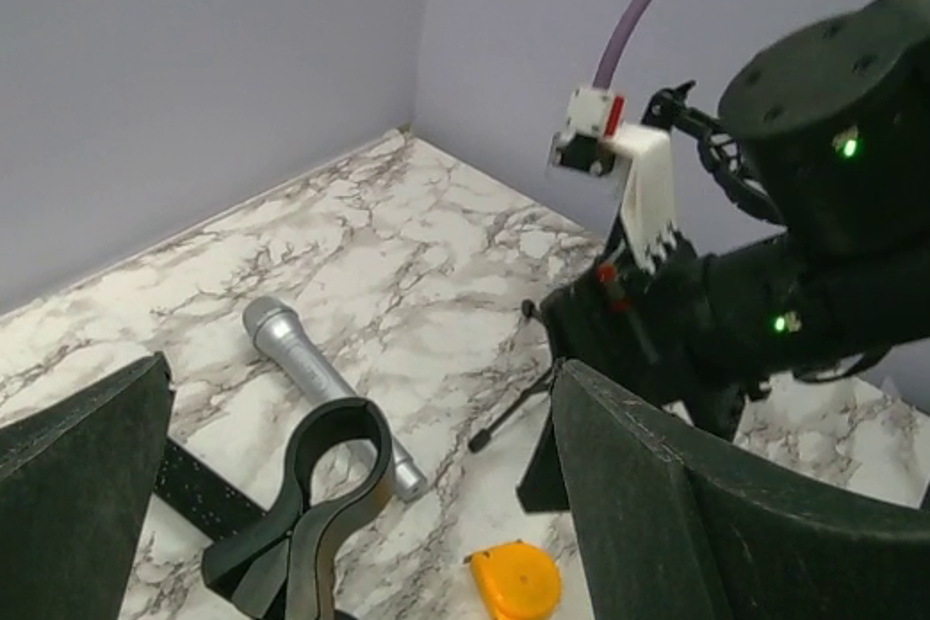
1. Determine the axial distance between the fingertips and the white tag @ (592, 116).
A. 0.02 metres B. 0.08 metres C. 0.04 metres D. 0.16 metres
D. 0.16 metres
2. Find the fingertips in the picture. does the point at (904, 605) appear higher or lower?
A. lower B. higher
A. lower
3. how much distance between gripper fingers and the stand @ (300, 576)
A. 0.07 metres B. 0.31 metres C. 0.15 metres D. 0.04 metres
C. 0.15 metres
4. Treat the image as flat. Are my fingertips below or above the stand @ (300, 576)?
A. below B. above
B. above
